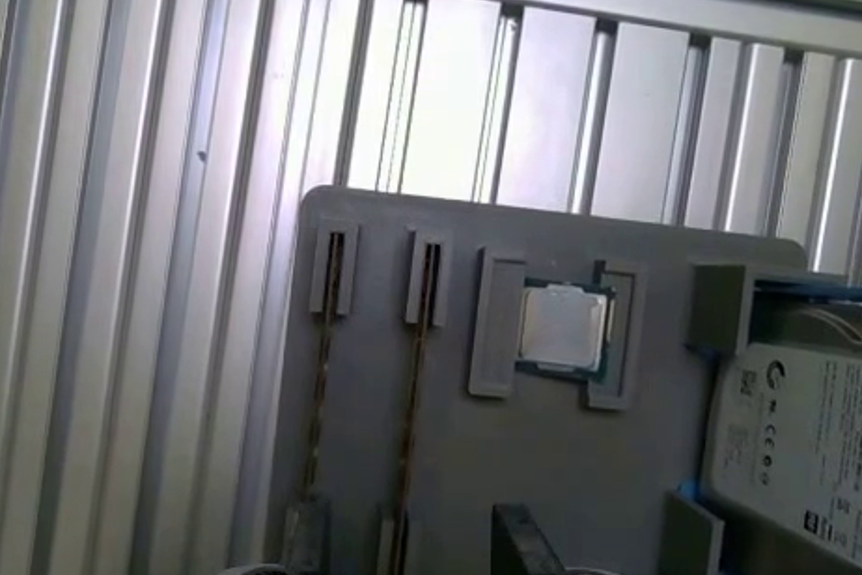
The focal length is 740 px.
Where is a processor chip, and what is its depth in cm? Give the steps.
Position in the image: (560, 331)
Opposite edges: (560, 372), (566, 285)
Apparent size = sqrt((566 - 560)^2 + (372 - 285)^2) = 87 px
Actual size ≈ 3.4 cm
Depth = focal length * actual size / apparent size = 740 * 3.4 / 87 = 28.9 cm
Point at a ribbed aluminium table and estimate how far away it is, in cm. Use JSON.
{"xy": [41, 308], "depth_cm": 29.9}
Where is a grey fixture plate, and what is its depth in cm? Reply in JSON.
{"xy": [583, 458], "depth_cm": 29.7}
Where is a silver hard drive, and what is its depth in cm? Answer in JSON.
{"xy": [844, 458], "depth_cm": 21.7}
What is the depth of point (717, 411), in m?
0.284
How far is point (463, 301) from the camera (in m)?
0.293
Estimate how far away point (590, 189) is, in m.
0.301
